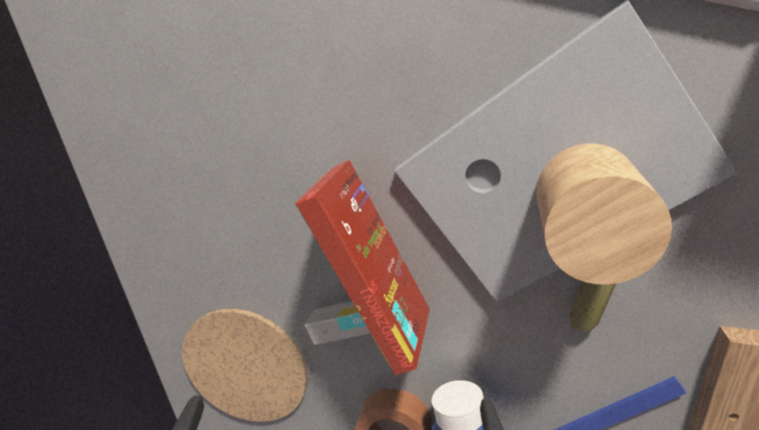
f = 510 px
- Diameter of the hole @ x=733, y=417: 0.2 in
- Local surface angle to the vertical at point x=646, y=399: 89 degrees
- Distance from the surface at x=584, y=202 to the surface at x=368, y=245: 4.2 in
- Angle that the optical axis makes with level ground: 65 degrees
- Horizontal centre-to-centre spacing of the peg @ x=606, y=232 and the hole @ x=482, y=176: 2.0 in
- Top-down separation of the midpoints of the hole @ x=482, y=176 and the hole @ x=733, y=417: 7.6 in
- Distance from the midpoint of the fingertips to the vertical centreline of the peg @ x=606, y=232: 3.2 in
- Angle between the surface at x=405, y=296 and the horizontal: 90 degrees
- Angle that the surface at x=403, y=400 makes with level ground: 90 degrees
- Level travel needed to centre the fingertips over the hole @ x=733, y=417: 8.3 in
